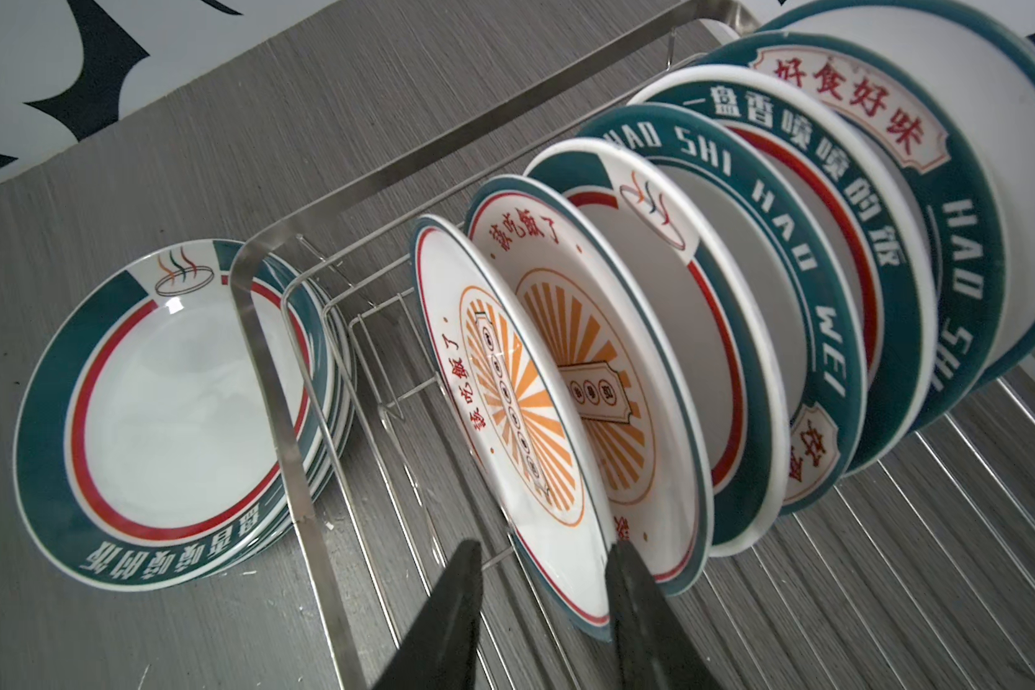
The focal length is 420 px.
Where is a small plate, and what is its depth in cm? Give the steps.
Location: (767, 226)
Edge pixels: (659, 103), (849, 459)
Span in the image = √((849 − 659)² + (459 − 103)²) = 404 px
Real span ≈ 13.0 cm
Depth = focal length × real span ÷ span in the image = 420 × 13.0 ÷ 404 = 13.5 cm
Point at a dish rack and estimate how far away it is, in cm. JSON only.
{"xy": [887, 590], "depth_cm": 24.9}
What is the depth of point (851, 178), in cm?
12.9
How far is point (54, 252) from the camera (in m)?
0.351
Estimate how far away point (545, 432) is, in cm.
14.6
